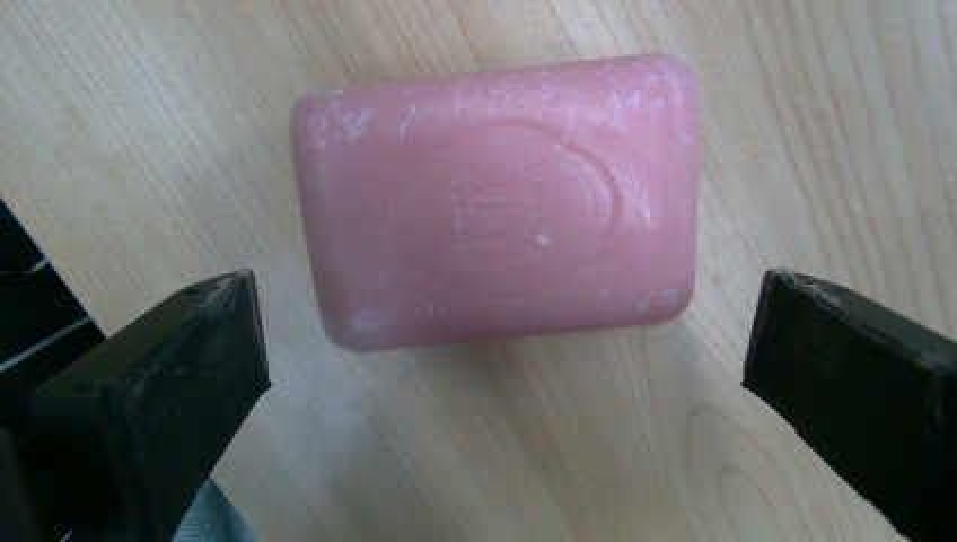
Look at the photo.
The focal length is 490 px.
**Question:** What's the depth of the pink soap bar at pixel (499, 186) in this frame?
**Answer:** 9.1 cm

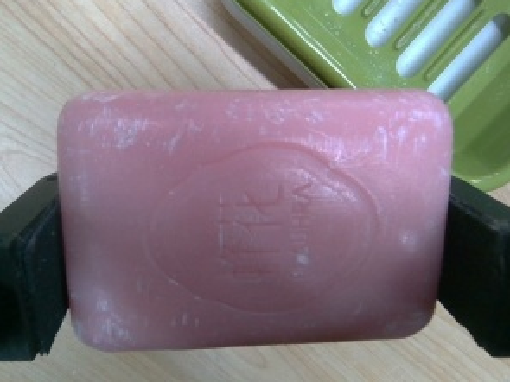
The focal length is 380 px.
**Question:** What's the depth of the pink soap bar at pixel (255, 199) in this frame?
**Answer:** 6.5 cm

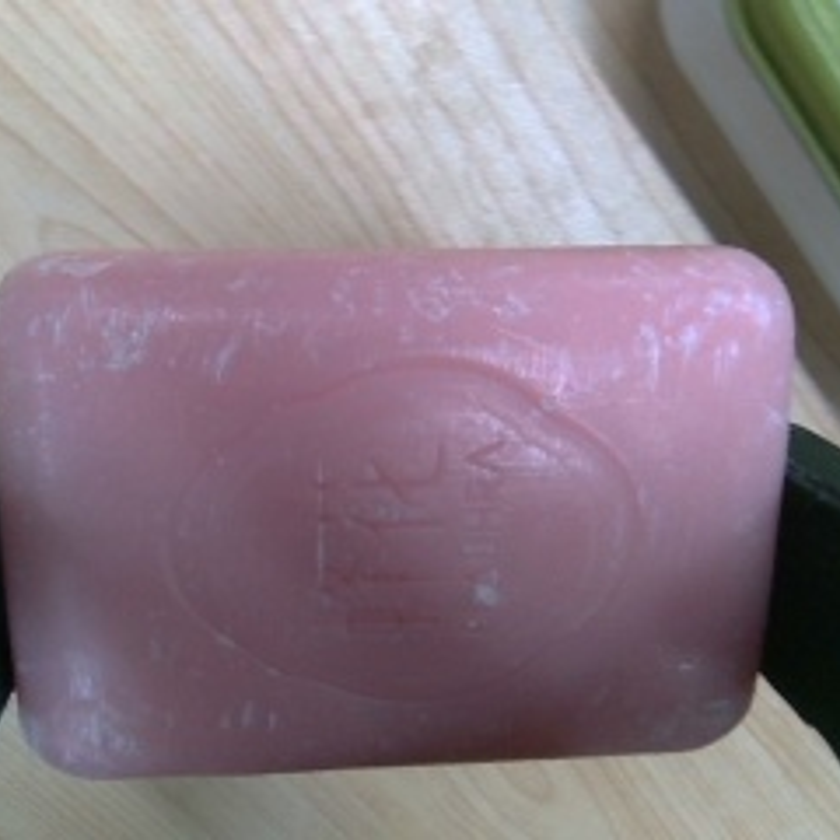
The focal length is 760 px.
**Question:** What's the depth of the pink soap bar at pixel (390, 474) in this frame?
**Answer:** 6.5 cm

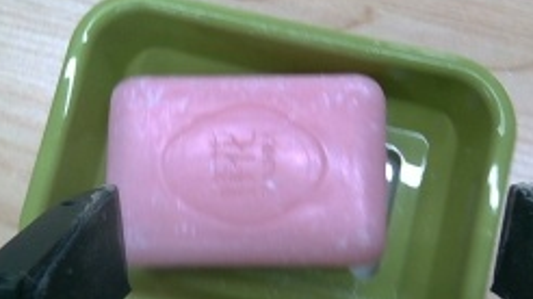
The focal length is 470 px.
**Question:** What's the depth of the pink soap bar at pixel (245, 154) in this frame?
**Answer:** 11.6 cm

